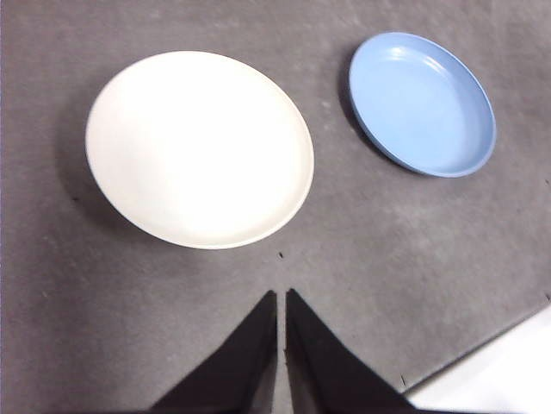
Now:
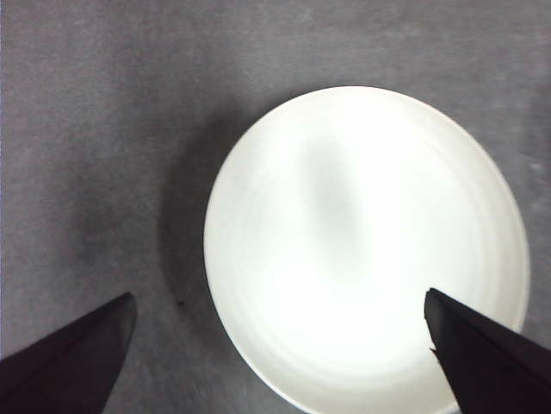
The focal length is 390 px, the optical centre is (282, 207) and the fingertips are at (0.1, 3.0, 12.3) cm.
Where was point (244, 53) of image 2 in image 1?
[111, 38]
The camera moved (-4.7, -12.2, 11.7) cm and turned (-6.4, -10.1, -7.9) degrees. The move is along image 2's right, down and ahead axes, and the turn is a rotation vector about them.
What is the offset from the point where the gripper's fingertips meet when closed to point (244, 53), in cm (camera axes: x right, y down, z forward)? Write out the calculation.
In image 1: (111, 38)
Lens distortion: small
Without the rotation = (111, 38) rotated by (6.4, 10.1, 7.9) degrees = (208, -23)
Shift in y = -23 - 53 = -76 px
Pixels from centre = -23 - 207 = -230 px
Depth = (focal length * move down - pixels from centre * move ahead) / shift = (390 * (-12.2) - (-230) * 11.7) / (-76) = (-4758 - (-2691)) / (-76) = -2067 / (-76) = 27.2 cm
Right of the camera = (x - centre x) * depth / focal length = (244 - 282) * 27.2 / 390 = -2.7 cm
Down from the camera = (y - centre y) * depth / focal length = (53 - 207) * 27.2 / 390 = -10.7 cm
Offset = (right, down, depth) - fingertips = (-2.7, -10.7, 27.2) - (0.1, 3.0, 12.3) = (-2.8, -13.7, 14.9) cm
Would closing now pinch that exact spot? no
